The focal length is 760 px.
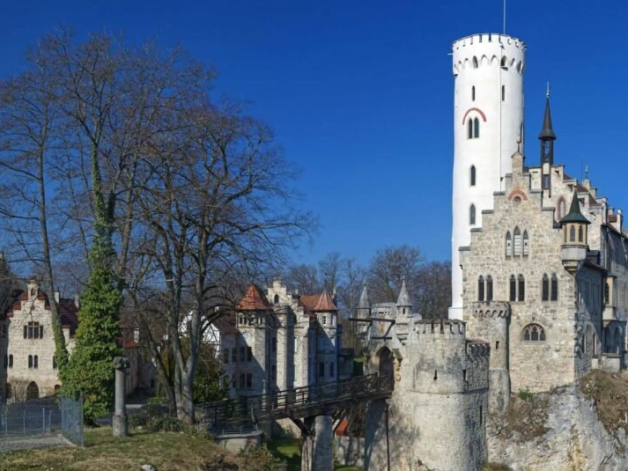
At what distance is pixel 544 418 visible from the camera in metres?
37.2

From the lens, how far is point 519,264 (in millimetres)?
38386

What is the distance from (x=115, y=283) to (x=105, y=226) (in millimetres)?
2254

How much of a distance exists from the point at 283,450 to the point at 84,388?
58.3ft

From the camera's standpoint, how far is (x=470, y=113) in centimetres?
4365

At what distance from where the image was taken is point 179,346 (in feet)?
89.9

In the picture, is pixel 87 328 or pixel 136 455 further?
pixel 87 328

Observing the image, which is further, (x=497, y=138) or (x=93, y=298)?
(x=497, y=138)

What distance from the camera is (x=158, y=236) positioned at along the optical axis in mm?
27217

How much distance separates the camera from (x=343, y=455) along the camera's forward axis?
43914mm

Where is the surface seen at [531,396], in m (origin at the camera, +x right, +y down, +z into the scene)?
(11.02, 8.16, 37.80)

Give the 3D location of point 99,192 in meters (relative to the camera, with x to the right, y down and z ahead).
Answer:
(-7.35, -1.47, 26.36)

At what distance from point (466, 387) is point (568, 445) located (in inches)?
286

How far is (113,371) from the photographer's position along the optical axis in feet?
87.6

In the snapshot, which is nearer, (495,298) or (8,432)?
(8,432)

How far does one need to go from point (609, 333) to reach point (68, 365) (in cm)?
3221

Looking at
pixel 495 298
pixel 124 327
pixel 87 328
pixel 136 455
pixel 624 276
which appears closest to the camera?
pixel 136 455

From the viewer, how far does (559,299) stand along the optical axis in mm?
37571

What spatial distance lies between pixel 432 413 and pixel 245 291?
35.8ft

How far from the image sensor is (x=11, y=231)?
26.6m

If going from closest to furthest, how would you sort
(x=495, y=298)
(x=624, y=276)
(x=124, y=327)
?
(x=124, y=327), (x=495, y=298), (x=624, y=276)

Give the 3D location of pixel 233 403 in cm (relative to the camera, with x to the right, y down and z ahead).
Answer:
(-306, 644, 2886)

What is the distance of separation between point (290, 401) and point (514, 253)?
574 inches
